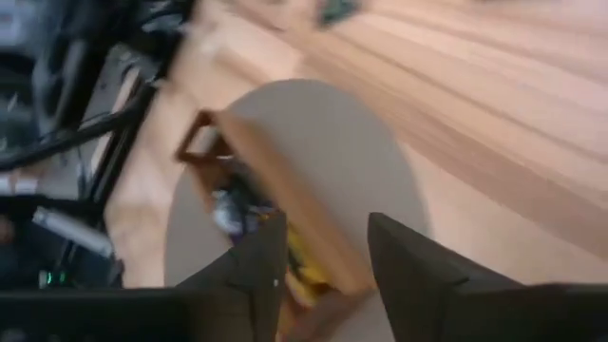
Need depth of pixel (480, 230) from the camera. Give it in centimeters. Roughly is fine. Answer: 20 cm
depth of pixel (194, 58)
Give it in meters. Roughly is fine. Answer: 0.50 m
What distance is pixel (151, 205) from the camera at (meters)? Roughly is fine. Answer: 0.51 m
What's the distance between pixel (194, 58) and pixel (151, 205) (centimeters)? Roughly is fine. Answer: 25 cm
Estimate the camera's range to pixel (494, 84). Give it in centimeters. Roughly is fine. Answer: 21 cm
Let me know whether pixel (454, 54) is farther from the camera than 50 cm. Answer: No
